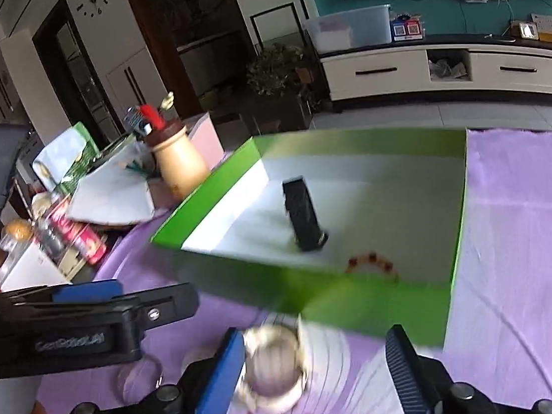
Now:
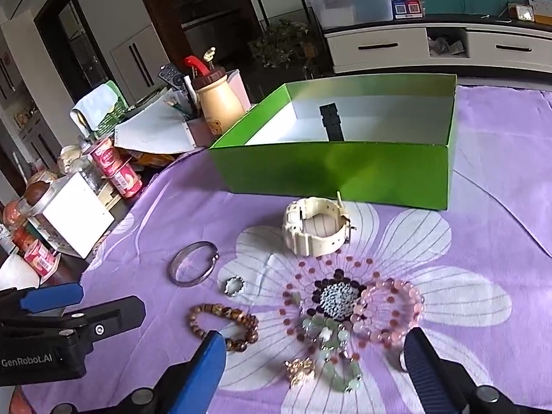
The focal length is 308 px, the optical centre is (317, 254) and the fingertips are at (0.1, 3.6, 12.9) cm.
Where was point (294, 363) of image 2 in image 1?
out of view
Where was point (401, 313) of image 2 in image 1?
out of view
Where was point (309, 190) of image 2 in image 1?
[268, 299]
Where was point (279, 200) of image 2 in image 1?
[232, 310]
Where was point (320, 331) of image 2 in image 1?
out of view
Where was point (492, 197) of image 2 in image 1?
[504, 319]
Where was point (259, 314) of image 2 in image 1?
out of view
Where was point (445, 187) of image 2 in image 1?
[445, 315]
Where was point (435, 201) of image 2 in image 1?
[429, 336]
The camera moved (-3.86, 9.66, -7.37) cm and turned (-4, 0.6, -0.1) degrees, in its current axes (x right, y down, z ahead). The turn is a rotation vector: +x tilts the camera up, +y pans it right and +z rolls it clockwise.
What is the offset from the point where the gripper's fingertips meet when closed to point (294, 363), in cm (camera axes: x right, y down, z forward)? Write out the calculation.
Same point in image 1: out of view, so can't triangulate
Depth by eye: about 20.9 cm
Right of the camera: about -1.6 cm
Down from the camera: about 7.8 cm
From the fingertips = (right, down, depth) - fingertips = (-1.6, 7.8, 20.9) - (0.1, 3.6, 12.9) = (-1.7, 4.2, 8.0) cm
Between the fingers? no
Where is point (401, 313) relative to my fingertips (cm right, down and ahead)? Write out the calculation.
Same point in image 1: out of view, so can't triangulate
Depth by eye: about 22.7 cm
Right of the camera: about 6.5 cm
Down from the camera: about 4.6 cm
From the fingertips = (right, down, depth) - fingertips = (6.5, 4.6, 22.7) - (0.1, 3.6, 12.9) = (6.4, 1.0, 9.8) cm
Between the fingers? no
